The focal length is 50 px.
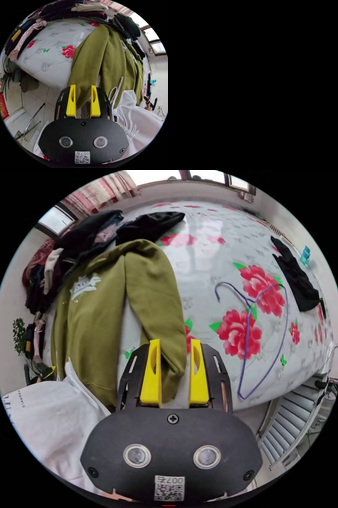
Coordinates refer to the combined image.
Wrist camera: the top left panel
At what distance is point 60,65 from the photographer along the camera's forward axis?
6.70 inches

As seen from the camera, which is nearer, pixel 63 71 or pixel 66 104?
pixel 66 104

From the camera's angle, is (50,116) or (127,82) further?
(50,116)

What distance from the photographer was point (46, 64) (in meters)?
0.157

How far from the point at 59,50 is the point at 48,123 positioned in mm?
1474

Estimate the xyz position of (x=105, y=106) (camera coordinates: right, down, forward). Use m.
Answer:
(0.033, 0.034, 0.070)

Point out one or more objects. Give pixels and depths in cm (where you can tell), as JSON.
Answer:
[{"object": "green long sleeve", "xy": [112, 58]}, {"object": "metal stand", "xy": [29, 124]}, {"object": "flowered mattress", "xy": [50, 58], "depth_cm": 16.1}, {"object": "plant", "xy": [10, 73]}]

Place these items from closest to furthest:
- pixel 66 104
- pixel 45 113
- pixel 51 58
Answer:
pixel 66 104, pixel 51 58, pixel 45 113

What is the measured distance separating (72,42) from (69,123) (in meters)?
0.285

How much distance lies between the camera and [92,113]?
0.062 metres

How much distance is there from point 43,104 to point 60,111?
1169 millimetres

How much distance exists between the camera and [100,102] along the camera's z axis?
0.077 metres

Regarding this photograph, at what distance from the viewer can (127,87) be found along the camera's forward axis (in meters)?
0.225

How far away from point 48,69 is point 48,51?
0.094m

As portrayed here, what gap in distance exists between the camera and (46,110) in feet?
2.723

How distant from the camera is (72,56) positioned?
0.590ft

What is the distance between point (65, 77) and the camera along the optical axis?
0.176m

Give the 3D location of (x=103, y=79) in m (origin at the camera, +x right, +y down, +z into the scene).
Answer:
(0.076, -0.025, 0.191)
